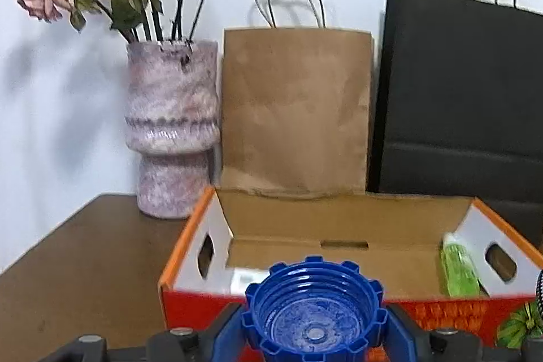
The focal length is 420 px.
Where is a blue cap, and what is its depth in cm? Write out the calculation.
Position in the image: (313, 317)
Edge pixels: (248, 307), (382, 331)
Span in the image = sqrt((382 - 248)**2 + (331 - 307)**2) = 136 px
Actual span ~ 4.8 cm
Depth = focal length * actual span / span in the image = 420 * 4.8 / 136 = 14.8 cm
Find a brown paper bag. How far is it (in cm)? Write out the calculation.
Position in the image: (294, 103)
Edge pixels: (222, 76), (369, 84)
Span in the image = sqrt((369 - 222)**2 + (84 - 76)**2) = 147 px
Actual span ~ 20.5 cm
Depth = focal length * actual span / span in the image = 420 * 20.5 / 147 = 58.6 cm
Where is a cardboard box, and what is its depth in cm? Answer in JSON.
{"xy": [234, 233], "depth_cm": 50.6}
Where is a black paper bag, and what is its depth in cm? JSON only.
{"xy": [473, 77], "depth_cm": 48.9}
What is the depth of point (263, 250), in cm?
49.1
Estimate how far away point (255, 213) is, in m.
0.50
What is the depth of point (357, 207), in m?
0.50
